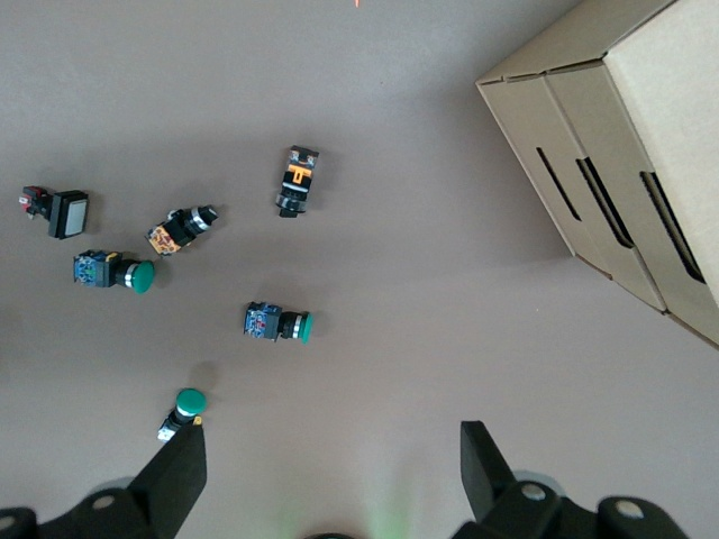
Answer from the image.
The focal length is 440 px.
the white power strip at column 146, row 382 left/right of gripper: not in view
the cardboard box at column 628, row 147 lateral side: right
